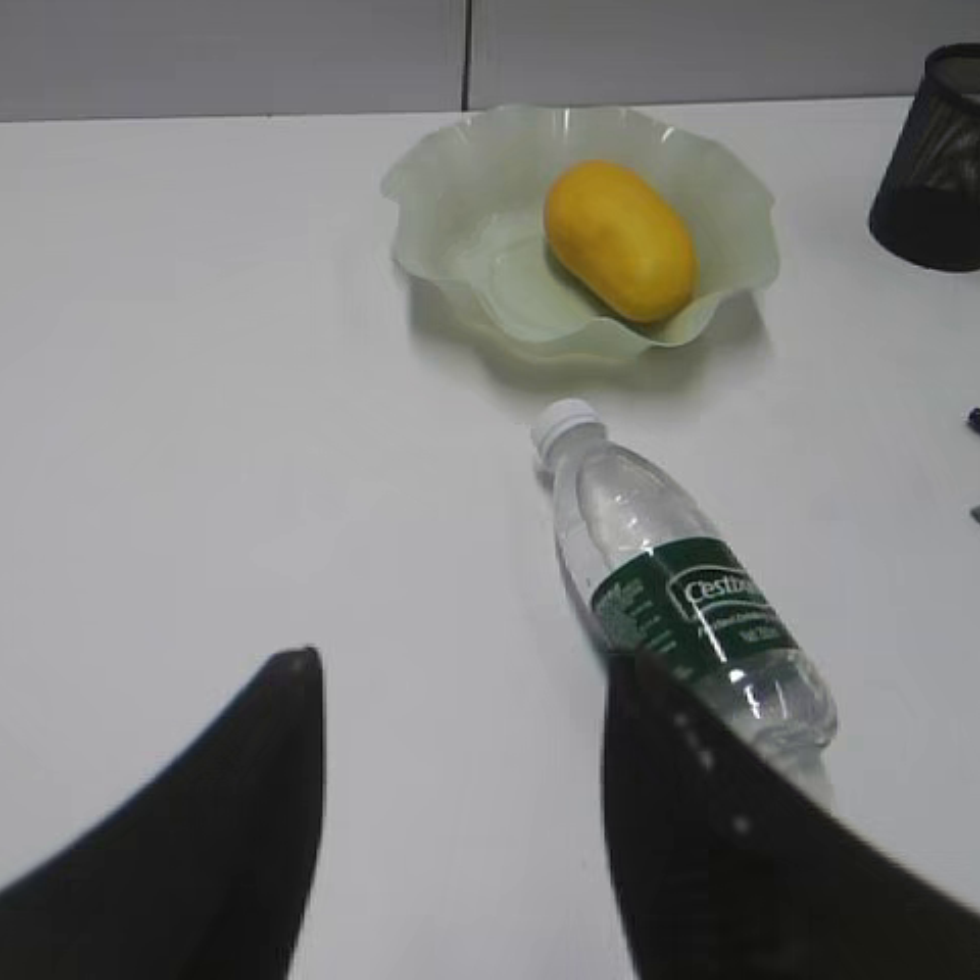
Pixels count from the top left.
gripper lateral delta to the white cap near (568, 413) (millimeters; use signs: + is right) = +53
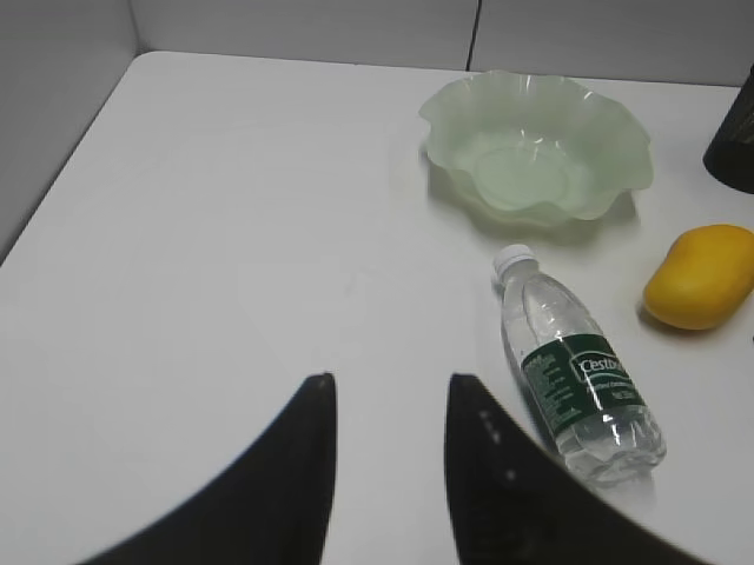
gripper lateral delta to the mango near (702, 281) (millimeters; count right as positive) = +229
